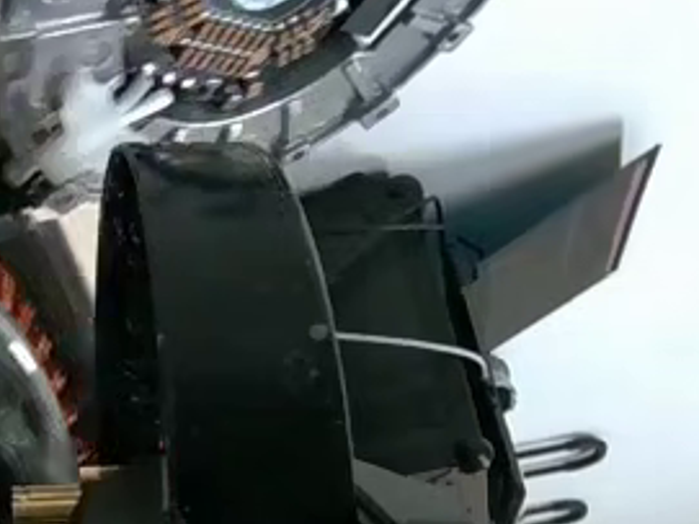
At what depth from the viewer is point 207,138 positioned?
0.543 feet

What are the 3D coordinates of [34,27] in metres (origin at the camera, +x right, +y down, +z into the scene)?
(-0.038, -0.029, 0.123)

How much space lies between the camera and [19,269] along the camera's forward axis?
0.513 feet

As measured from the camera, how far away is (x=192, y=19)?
0.475 ft

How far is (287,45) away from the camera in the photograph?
164 mm

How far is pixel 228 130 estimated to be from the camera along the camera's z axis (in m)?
0.167

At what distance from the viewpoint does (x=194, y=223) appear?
9.3cm

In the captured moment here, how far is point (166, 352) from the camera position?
0.080m

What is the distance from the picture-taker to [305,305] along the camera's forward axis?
8.4 centimetres

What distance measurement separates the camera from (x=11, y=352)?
13.9 cm
